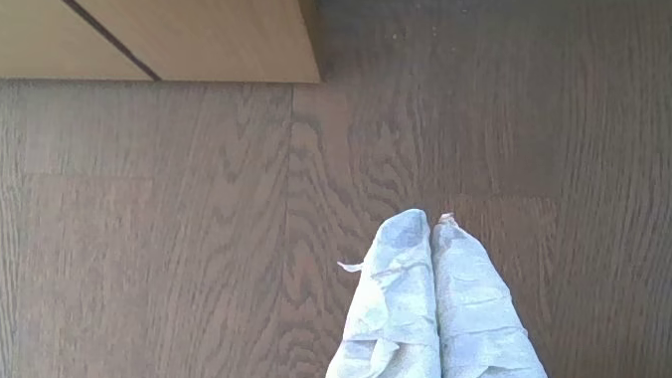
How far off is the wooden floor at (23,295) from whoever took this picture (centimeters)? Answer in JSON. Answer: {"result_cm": 65.0}
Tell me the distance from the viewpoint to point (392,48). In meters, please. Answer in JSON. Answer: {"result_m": 0.665}
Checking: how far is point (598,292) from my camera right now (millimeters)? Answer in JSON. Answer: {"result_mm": 623}
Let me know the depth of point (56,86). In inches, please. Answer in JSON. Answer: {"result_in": 26.4}
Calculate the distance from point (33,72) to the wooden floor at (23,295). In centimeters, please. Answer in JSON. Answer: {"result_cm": 22.0}
